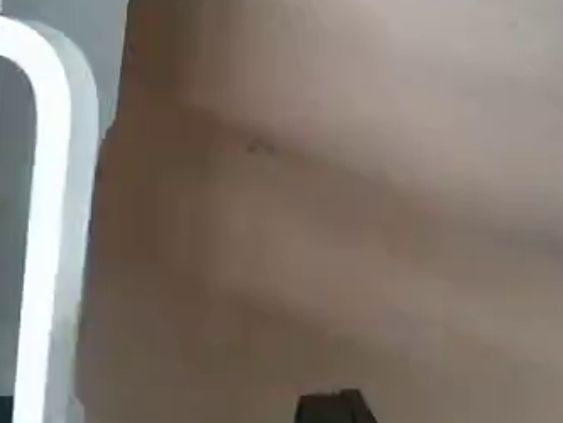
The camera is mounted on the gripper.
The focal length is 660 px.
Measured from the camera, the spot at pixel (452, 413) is 38.3 centimetres away.
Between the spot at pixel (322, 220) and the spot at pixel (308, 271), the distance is 3.1 centimetres.
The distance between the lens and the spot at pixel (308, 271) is 38.3 centimetres.
